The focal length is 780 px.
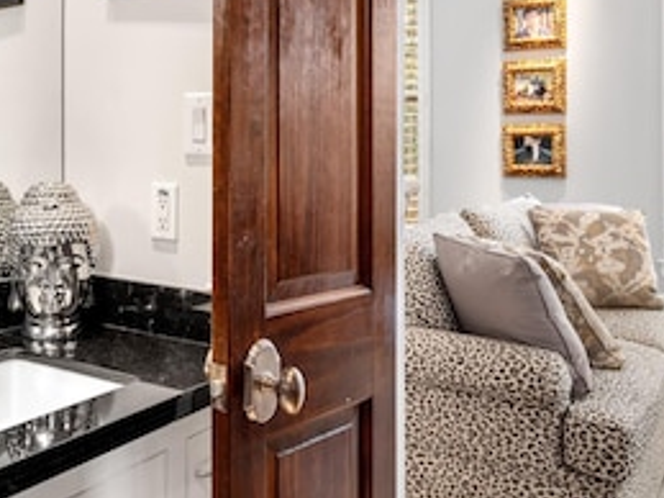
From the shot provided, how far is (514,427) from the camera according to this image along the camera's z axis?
94.6 inches

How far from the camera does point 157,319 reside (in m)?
1.66

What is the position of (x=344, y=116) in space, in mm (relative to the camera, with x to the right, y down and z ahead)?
(16, -203, 1179)

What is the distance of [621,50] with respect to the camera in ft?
15.9

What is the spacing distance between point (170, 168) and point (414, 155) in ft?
13.8

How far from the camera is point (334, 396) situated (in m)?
1.21

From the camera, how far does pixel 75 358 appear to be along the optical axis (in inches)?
58.5

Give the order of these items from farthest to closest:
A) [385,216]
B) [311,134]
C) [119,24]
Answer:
[119,24], [385,216], [311,134]

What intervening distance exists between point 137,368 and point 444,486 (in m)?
1.44

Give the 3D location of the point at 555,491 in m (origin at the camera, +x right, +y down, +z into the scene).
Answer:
(0.61, 0.66, 2.37)

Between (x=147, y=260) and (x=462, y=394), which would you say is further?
(x=462, y=394)

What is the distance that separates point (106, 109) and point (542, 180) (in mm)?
4043

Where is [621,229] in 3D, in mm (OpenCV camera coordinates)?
(1330, -112, 3820)

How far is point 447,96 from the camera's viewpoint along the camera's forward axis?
18.0ft

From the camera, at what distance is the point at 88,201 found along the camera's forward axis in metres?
1.69

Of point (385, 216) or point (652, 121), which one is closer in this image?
point (385, 216)

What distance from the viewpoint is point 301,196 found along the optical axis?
1089mm

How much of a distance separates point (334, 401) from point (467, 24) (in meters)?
4.58

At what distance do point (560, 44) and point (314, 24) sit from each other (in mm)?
4343

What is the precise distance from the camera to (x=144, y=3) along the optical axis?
1.56 metres

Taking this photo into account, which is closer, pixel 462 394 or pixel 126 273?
pixel 126 273

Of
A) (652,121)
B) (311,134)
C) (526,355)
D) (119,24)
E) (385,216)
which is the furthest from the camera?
(652,121)

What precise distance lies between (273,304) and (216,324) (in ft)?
0.39
